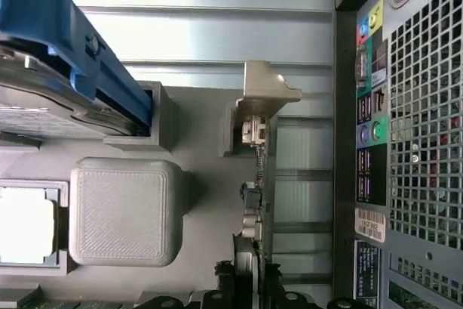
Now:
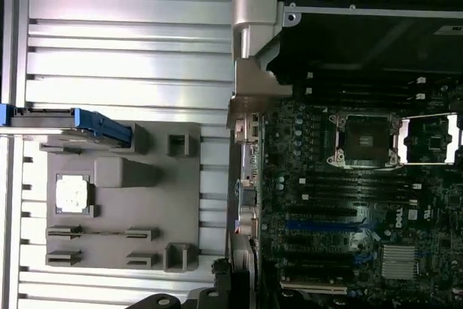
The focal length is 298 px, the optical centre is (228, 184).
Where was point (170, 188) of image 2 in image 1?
[221, 215]
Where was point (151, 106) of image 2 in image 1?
[184, 57]
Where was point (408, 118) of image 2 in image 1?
out of view
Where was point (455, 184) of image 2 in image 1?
out of view
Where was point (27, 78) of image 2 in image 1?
out of view
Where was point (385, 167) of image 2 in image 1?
out of view
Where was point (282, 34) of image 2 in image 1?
out of view
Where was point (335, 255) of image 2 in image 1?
out of view
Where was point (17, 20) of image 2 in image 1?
out of view
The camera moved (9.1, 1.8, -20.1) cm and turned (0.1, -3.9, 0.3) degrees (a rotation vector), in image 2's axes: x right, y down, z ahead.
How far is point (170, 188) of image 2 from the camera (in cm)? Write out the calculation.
In image 1: (221, 215)
Lens distortion: small
With the camera's turn undone = (221, 215) rotated by (-0.1, 3.9, -0.3) degrees = (241, 216)
Shift in x = 241 − 170 = 71 px
Pixels from centre = 241 − 228 = 13 px
Depth = (focal length × move right − pixels from centre × move ahead) / shift = (298 × 9.1 − 13 × (-20.1)) / 71 = (2711.8 − (-261.3)) / 71 = 2973.1 / 71 = 41.9 cm
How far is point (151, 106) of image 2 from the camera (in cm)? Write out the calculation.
In image 1: (184, 57)
Lens distortion: small
With the camera's turn undone = (184, 57) rotated by (-0.1, 3.9, -0.3) degrees = (204, 59)
Shift in x = 204 − 151 = 53 px
Pixels from centre = 204 − 228 = -24 px
Depth = (focal length × move right − pixels from centre × move ahead) / shift = (298 × 9.1 − (-24) × (-20.1)) / 53 = (2711.8 − 482.4) / 53 = 2229.4 / 53 = 42.1 cm
